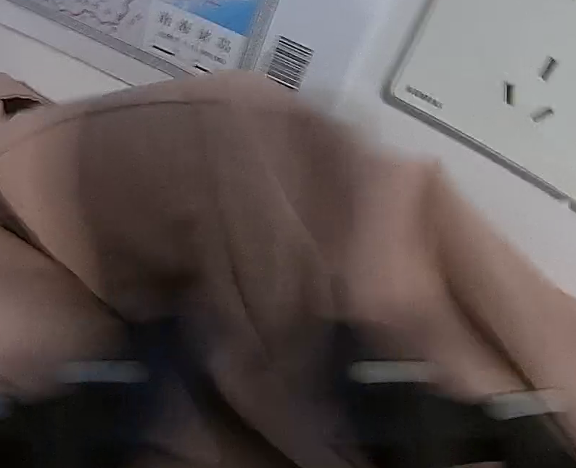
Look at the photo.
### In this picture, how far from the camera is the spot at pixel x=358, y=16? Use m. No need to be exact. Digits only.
0.14

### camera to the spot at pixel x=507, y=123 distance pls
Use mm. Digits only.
140

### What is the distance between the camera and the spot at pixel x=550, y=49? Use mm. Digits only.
120

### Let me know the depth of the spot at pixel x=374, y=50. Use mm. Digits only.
141

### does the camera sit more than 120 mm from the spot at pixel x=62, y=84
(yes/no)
yes

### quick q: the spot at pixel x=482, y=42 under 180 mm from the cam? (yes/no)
yes

